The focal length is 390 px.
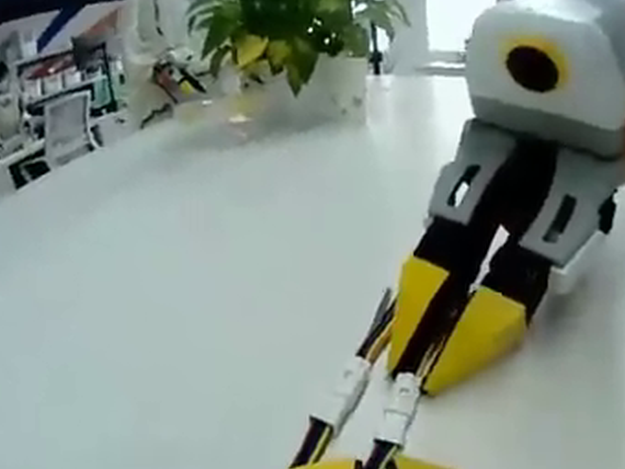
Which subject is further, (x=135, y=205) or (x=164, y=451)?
(x=135, y=205)

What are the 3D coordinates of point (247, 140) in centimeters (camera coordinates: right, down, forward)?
(-11.0, -15.4, 62.4)

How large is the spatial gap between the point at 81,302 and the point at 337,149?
35.4cm

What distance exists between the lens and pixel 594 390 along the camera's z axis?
121 mm

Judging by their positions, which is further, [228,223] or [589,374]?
[228,223]

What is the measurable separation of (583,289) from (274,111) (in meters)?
0.570

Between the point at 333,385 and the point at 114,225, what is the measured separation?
1.045 ft

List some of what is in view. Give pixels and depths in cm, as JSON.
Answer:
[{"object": "potted plant", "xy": [284, 15], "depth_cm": 55.1}, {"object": "round white table", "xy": [72, 374], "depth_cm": 17.6}]

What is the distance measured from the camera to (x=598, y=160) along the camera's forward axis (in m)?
0.138

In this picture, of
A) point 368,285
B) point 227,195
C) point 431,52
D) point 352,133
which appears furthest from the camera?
point 431,52

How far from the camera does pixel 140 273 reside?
0.877ft

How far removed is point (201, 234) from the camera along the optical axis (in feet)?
1.019

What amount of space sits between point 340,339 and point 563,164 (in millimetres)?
133

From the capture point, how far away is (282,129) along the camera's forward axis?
0.662 m

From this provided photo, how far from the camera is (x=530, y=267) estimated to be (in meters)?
0.133

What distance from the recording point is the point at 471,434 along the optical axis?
119 mm

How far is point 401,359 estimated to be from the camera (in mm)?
146

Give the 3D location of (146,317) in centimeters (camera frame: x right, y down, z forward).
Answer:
(-10.2, 4.6, 21.6)
